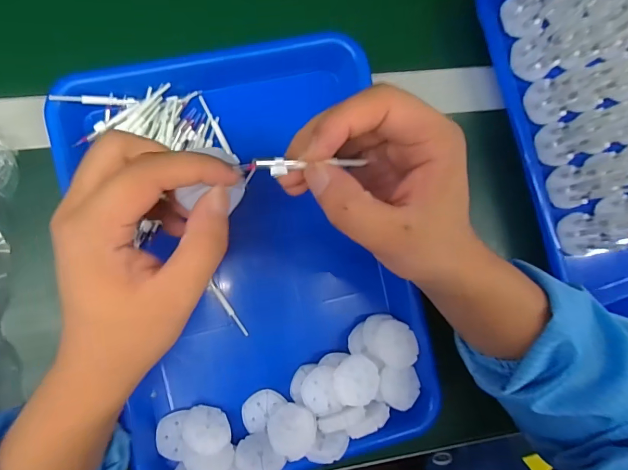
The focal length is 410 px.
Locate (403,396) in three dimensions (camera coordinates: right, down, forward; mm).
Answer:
(70, 132, 328)

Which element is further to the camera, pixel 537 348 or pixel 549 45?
pixel 549 45

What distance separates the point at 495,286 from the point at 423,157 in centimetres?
10.6

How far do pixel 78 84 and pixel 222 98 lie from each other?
0.125m

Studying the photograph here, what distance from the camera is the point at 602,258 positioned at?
41.5cm

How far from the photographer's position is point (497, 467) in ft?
1.193

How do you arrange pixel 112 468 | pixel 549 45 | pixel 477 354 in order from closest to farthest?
pixel 112 468 < pixel 477 354 < pixel 549 45

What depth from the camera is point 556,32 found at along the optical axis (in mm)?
390

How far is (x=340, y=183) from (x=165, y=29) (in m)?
0.687

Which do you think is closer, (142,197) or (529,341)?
(142,197)

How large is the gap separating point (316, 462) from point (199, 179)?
23.4 cm

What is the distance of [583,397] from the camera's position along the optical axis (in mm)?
282

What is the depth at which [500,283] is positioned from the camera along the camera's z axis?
268 mm

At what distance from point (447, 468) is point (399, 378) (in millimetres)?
128

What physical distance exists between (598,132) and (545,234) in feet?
0.329

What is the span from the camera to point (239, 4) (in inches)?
29.66

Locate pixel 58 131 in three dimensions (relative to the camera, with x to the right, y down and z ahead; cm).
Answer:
(-18.9, -7.6, 28.8)

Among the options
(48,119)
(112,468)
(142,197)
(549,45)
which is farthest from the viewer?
(549,45)

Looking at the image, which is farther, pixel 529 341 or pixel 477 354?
pixel 477 354

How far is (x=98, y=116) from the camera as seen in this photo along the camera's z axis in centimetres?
30.9

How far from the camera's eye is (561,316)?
0.892ft

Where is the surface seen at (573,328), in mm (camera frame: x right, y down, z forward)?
(163, 61, 273)

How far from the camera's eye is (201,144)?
12.83 inches
